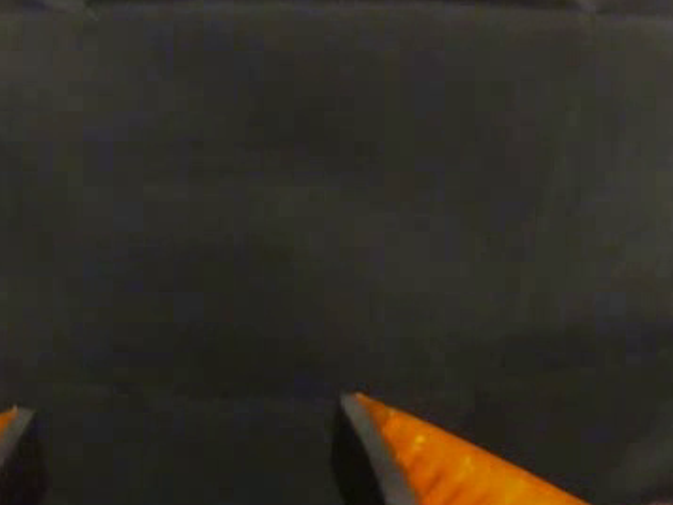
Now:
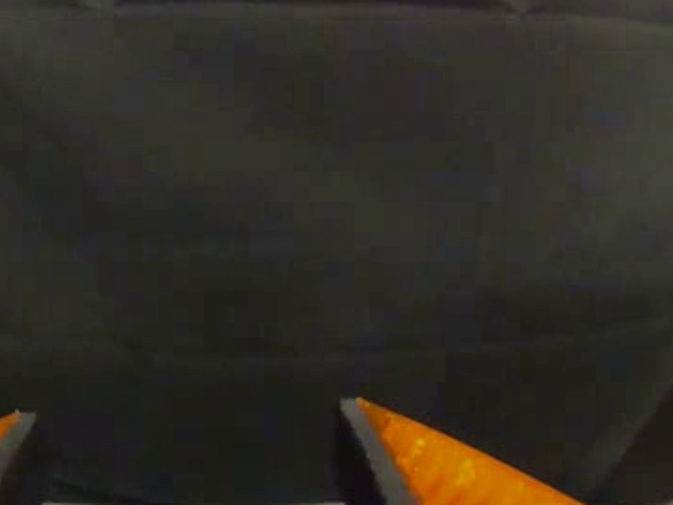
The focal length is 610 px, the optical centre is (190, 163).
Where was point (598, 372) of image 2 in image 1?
[632, 401]
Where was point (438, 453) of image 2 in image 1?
on the gripper
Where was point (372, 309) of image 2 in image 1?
[397, 352]
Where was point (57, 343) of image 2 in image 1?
[41, 386]
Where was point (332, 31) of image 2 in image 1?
[363, 33]
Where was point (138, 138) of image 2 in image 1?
[122, 166]
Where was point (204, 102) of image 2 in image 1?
[202, 122]
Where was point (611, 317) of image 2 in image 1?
[652, 347]
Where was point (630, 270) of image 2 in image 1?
out of view
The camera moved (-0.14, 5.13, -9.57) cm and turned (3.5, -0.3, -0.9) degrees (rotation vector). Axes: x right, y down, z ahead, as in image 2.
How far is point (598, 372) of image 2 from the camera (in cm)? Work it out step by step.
In image 1: (632, 401)
Lens distortion: too large to triangulate
Depth by eye ≈ 54.4 cm
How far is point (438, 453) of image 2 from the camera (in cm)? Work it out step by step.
In image 1: it moves with the camera, so can't triangulate
Depth by eye ≈ 11.3 cm
